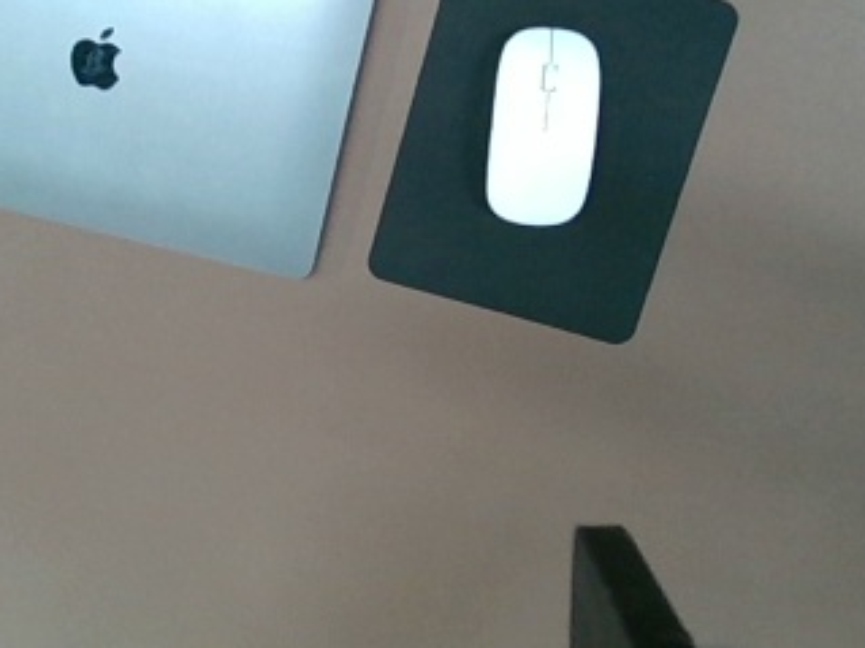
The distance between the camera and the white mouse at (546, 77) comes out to 581 millimetres.
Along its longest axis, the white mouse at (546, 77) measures 111 millimetres.
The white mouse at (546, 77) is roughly 57 millimetres across.
